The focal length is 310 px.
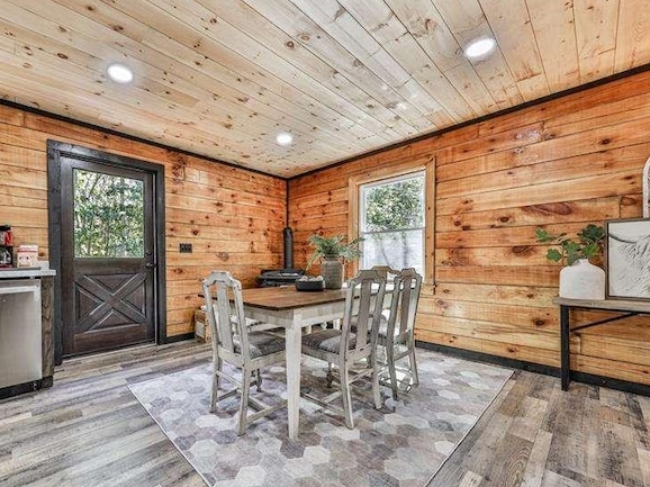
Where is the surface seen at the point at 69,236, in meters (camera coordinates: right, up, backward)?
(-2.57, 0.07, -3.04)

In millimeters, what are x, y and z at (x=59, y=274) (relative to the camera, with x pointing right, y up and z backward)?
(-2593, -307, -2940)

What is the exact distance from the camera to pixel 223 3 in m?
1.68

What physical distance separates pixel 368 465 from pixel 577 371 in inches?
85.4

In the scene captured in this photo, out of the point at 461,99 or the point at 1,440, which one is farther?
the point at 461,99

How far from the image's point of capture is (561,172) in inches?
109

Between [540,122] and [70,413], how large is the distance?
4.35 metres

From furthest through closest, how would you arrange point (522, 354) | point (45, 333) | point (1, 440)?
point (522, 354), point (45, 333), point (1, 440)

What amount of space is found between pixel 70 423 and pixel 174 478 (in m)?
1.01

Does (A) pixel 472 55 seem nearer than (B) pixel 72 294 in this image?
Yes

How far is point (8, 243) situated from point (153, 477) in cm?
231

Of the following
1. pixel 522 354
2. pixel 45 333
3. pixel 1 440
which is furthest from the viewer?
pixel 522 354

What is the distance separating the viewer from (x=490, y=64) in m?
2.31

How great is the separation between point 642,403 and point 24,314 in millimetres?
4604

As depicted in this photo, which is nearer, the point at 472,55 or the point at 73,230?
the point at 472,55

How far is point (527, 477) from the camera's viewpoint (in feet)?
4.97

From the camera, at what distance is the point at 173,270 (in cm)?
376

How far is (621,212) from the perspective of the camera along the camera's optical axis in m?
2.51

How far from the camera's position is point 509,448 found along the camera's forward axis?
174 cm

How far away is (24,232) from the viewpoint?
2746mm

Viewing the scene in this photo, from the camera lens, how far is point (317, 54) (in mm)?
2126

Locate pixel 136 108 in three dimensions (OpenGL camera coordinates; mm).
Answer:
(-1724, 1231, -2809)

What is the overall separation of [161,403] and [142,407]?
12 centimetres
